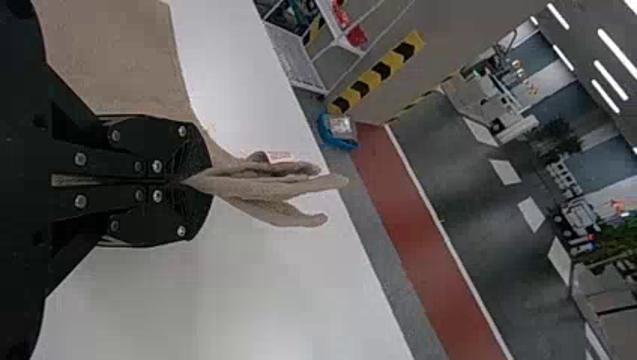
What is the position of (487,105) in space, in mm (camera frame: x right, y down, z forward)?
(3724, -1657, 7363)

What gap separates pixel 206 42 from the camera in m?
0.478

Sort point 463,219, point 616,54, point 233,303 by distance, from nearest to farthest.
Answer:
1. point 233,303
2. point 463,219
3. point 616,54

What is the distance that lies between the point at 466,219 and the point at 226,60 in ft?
11.192

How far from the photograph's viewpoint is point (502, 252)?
369.4cm

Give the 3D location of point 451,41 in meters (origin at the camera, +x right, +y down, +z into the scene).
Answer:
(0.837, -0.900, 2.120)

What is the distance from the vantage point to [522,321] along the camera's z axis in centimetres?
306.0

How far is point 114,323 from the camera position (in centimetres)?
23.9

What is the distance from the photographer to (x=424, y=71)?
233.4 cm

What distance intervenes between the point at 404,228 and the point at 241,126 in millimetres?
2154

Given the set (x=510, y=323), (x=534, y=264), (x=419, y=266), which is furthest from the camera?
(x=534, y=264)

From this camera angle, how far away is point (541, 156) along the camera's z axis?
1139.2cm

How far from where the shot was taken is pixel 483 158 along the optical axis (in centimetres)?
554.0

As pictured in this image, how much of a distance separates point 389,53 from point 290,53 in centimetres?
69.6

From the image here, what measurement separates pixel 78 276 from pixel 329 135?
195.4 cm

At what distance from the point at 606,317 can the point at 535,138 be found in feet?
24.128

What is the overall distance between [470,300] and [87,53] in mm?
2868

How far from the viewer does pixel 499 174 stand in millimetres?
5788

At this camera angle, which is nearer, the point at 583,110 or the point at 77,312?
the point at 77,312

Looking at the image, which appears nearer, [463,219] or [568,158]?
[463,219]

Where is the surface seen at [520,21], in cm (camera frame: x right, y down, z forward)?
(136.3, -108.7, 223.3)

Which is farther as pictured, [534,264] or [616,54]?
[616,54]

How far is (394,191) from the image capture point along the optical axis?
2.611 metres
